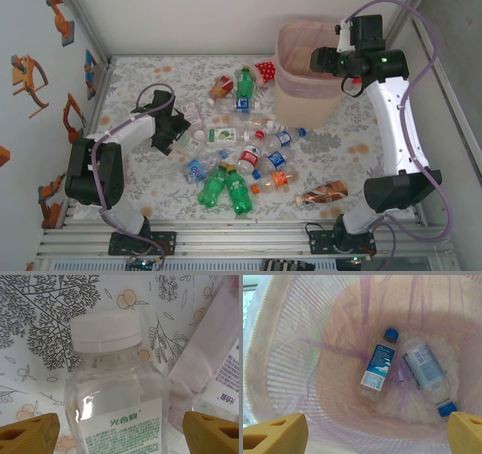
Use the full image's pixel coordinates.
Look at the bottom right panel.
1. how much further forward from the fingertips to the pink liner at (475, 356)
20.1 centimeters
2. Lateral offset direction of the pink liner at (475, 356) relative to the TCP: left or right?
right
